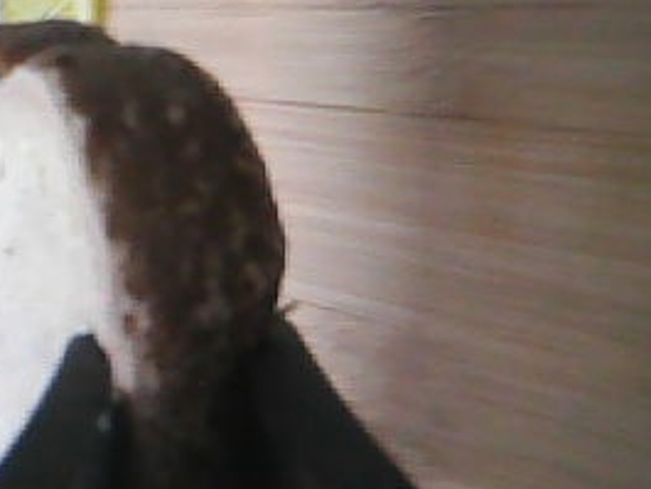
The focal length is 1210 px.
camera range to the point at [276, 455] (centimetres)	9.1
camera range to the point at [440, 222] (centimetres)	25.4
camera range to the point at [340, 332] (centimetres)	27.5
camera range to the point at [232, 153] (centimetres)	10.7
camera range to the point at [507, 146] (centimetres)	24.2
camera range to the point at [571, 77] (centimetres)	23.2
